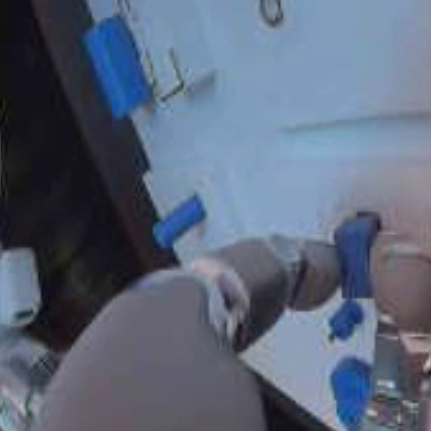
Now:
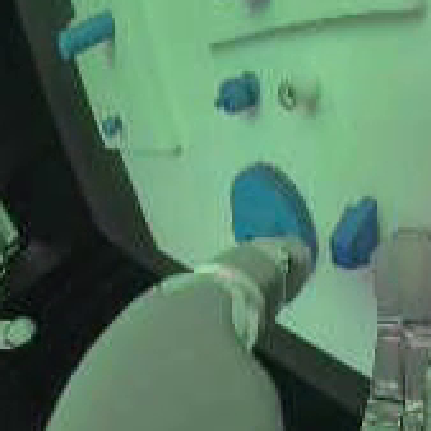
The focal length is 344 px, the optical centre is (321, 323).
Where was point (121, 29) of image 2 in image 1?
[212, 213]
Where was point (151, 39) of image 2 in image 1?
[245, 231]
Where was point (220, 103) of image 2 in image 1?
[332, 336]
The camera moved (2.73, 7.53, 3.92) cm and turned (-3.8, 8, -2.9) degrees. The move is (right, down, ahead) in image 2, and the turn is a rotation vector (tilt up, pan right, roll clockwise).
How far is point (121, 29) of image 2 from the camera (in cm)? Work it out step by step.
Match in image 1: (212, 213)
Lens distortion: too large to triangulate
Depth by eye ≈ 17.6 cm
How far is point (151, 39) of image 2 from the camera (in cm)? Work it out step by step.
Match in image 1: (245, 231)
Lens distortion: too large to triangulate
Depth by eye ≈ 17.2 cm
